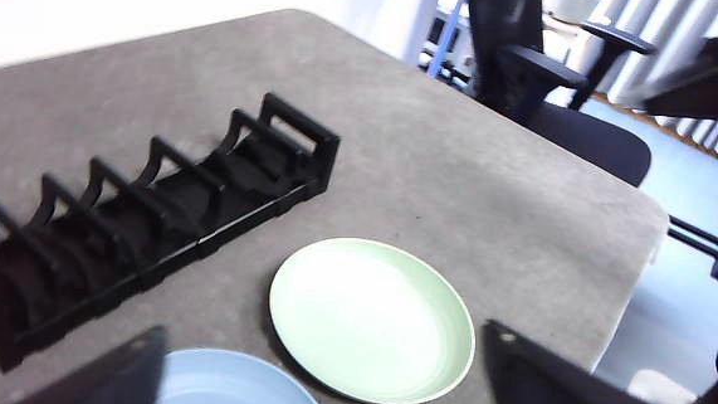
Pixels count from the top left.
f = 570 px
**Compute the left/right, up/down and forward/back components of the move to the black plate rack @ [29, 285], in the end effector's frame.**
0.244 m left, then 0.139 m down, then 0.311 m forward.

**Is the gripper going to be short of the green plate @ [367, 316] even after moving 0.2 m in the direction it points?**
Yes.

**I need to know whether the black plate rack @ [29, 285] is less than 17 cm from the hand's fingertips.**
No.

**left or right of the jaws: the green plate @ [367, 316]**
right

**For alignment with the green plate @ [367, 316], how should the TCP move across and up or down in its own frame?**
0.042 m right, then 0.210 m down.

